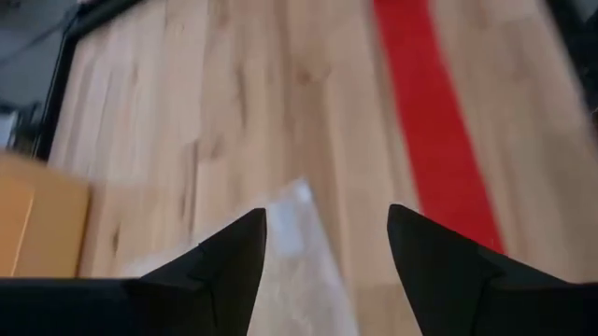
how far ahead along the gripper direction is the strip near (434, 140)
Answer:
149 mm.
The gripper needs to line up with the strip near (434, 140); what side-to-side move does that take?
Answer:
101 mm to the right.
